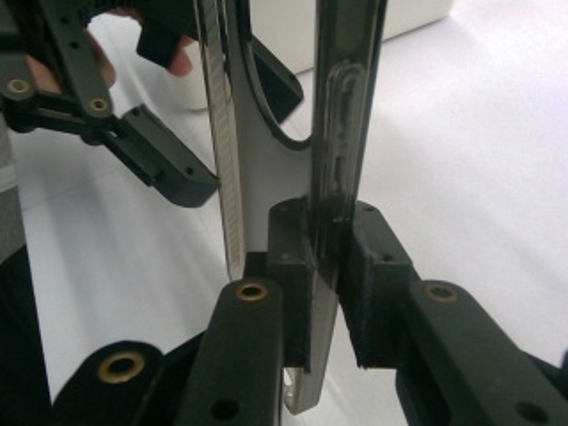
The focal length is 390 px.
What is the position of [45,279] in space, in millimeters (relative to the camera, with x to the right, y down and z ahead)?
(-147, 41, 236)

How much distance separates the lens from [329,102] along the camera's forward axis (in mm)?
71

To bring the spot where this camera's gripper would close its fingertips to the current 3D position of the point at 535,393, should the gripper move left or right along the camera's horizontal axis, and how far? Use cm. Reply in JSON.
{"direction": "right", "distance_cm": 2.4}

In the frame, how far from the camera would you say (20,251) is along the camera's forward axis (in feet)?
1.20

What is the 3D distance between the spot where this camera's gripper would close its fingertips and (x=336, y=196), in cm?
3.2

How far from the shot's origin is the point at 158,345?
0.683 ft

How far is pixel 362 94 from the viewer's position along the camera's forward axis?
70 mm

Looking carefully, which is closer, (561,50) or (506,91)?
(506,91)

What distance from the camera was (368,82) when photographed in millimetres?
68

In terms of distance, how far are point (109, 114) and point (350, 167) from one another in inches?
3.48

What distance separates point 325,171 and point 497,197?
207 millimetres

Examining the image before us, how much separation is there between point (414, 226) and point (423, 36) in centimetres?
20.2

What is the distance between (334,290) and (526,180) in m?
0.21

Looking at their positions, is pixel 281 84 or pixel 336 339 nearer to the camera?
pixel 281 84

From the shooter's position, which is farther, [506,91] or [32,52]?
[506,91]

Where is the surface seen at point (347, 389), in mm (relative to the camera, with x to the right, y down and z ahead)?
(31, 87, 189)

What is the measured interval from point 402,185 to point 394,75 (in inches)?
4.46

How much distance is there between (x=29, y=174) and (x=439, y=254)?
292mm

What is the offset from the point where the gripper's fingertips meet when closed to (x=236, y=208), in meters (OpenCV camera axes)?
(-0.026, -0.008, 0.025)

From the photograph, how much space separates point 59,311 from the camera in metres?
0.22

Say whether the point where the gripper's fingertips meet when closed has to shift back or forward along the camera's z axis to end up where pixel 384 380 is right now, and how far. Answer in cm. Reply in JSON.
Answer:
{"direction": "forward", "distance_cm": 7.7}

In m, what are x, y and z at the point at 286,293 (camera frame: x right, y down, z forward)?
(0.001, 0.017, 0.080)

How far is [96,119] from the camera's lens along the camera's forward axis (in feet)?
0.41

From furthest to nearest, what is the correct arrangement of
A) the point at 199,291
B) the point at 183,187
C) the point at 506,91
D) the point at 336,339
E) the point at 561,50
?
the point at 561,50 → the point at 506,91 → the point at 199,291 → the point at 336,339 → the point at 183,187

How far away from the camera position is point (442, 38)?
1.108ft

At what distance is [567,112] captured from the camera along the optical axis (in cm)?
27.8

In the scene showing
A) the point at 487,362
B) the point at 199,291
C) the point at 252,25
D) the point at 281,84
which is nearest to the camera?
the point at 487,362
